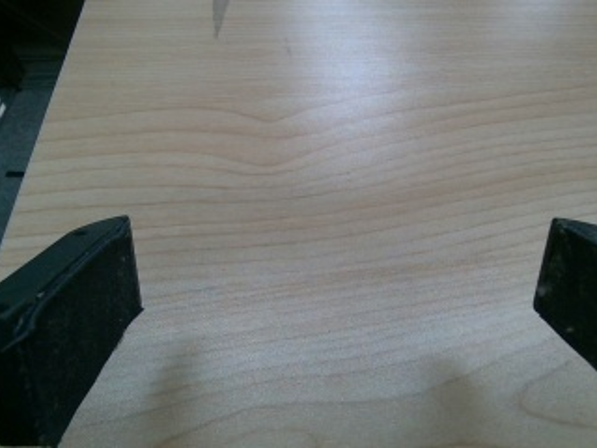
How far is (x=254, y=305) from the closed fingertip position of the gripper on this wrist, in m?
0.040

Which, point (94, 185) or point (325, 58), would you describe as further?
point (325, 58)

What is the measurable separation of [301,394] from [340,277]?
4.1 cm

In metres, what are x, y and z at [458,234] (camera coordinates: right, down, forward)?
(0.059, 0.004, 0.151)

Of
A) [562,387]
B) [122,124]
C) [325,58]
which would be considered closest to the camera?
[562,387]

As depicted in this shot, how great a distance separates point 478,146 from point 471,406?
111mm

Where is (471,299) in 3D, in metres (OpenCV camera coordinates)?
(0.057, 0.025, 0.135)

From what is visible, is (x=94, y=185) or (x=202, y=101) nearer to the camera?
(x=94, y=185)

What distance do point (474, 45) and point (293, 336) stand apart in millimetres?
195

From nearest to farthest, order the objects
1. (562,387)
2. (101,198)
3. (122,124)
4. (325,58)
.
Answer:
(562,387)
(101,198)
(122,124)
(325,58)

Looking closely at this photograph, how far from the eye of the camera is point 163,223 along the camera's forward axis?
0.498 ft

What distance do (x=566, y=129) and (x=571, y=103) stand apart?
0.021m

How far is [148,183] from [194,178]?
0.061 ft

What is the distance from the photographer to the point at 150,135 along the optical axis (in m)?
0.179

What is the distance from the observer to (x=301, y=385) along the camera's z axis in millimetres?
118

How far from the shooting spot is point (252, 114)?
189 mm

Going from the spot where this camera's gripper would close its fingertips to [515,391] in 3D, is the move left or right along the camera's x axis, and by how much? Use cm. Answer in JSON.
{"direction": "right", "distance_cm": 5.5}

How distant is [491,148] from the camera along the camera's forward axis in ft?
0.585

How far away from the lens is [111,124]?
7.21 inches

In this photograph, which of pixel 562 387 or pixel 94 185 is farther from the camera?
pixel 94 185

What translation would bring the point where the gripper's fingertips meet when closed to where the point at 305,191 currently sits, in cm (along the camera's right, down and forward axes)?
(-0.6, -1.5, 5.1)

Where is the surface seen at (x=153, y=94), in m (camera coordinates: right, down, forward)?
(-0.071, -0.063, 0.196)

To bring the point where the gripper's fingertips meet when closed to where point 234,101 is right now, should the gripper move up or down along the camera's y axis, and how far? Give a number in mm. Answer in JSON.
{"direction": "up", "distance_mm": 61}

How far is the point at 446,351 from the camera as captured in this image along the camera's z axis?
12.5cm

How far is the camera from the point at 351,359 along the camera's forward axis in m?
0.123

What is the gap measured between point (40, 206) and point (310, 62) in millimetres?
145

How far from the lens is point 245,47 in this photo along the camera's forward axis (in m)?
0.222
